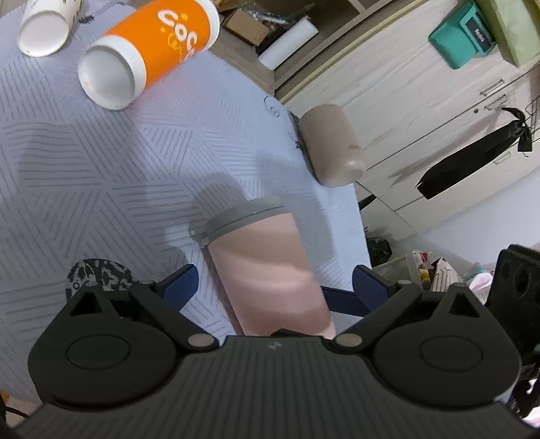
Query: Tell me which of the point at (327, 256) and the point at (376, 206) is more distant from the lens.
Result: the point at (376, 206)
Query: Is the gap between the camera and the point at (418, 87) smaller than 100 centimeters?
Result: yes
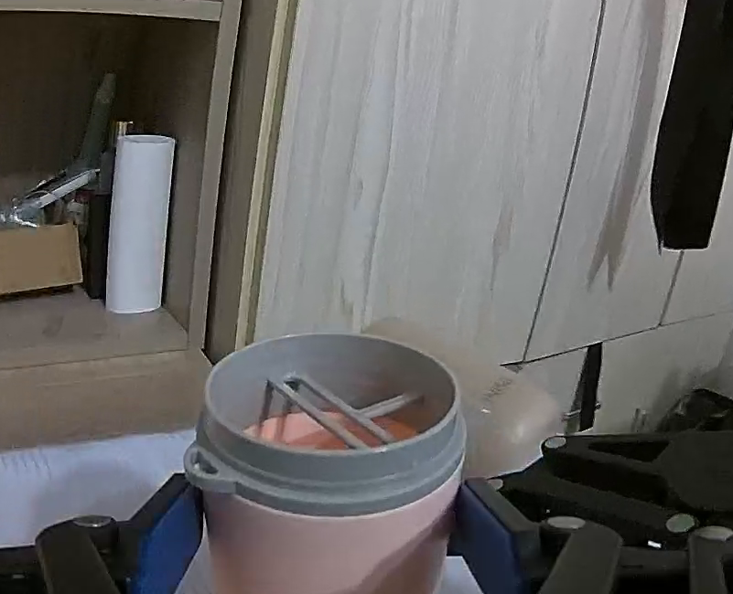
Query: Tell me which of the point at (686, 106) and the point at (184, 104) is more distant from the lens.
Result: the point at (686, 106)
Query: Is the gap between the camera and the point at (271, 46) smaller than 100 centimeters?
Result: yes
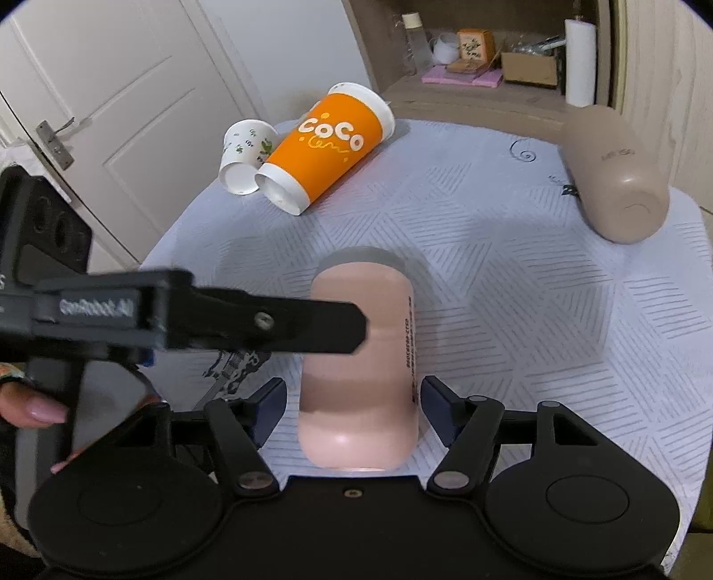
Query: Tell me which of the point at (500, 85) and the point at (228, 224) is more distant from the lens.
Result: the point at (500, 85)
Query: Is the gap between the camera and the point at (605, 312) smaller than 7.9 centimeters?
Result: no
